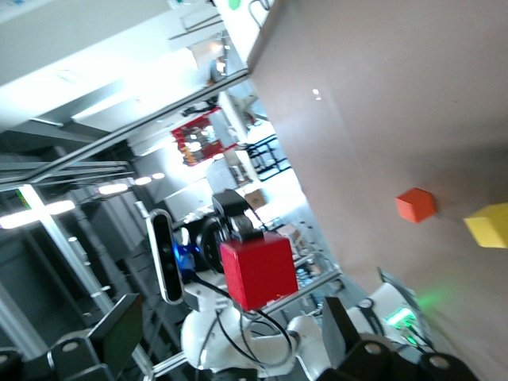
How far ahead of the fingertips is the red block at (x=258, y=265), measured along the gripper's pointing direction, in inches? Roughly is fine. Digits only. -> 2
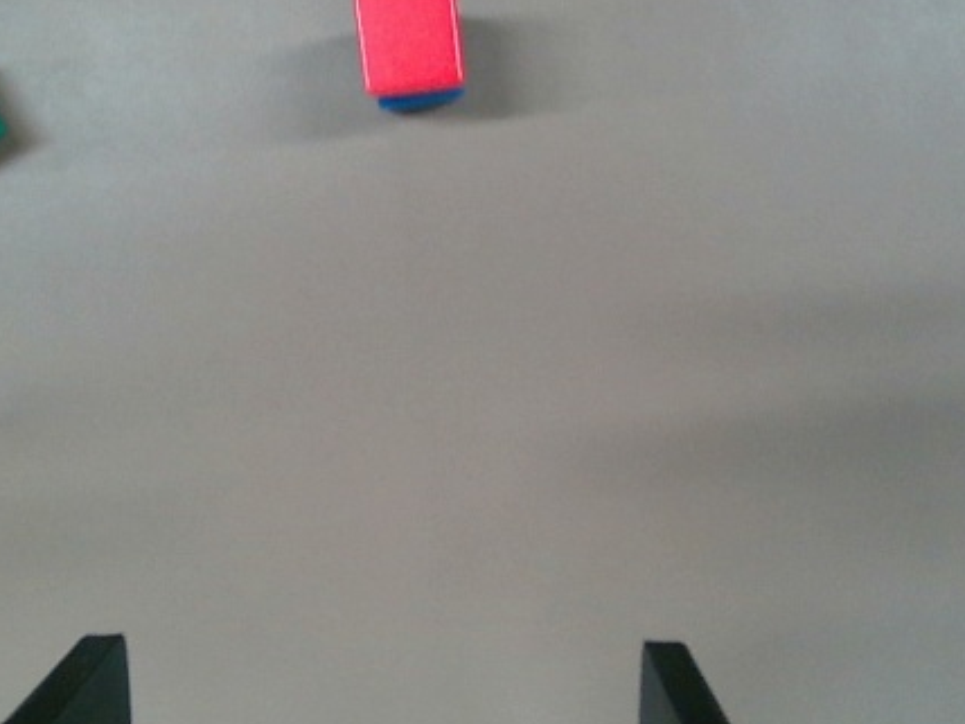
How far ahead of the fingertips is the red block, measured along the gripper's pointing direction, in inches? Roughly is fine. Digits only. -> 11
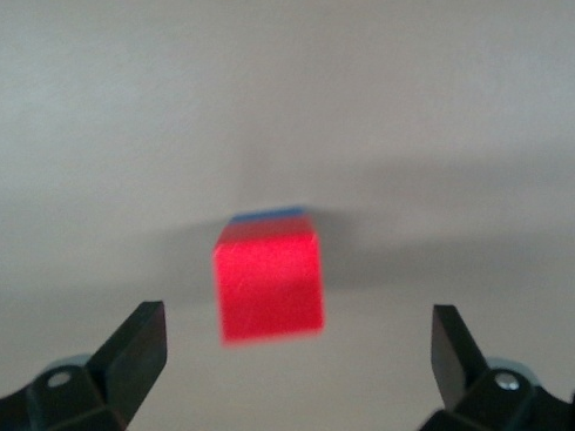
How far ahead of the fingertips is the red block, measured along the gripper's pointing direction, in inches? Roughly is fine. Digits only. -> 2
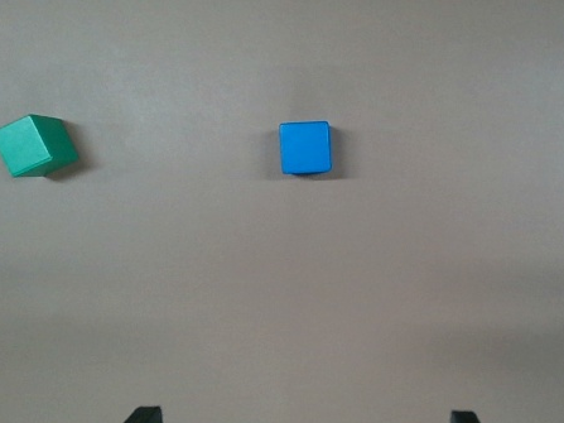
How far ahead of the fingertips is the blue block at (x=303, y=140), measured along the gripper's pointing direction, in inches? Roughly is fine. Digits only. -> 13
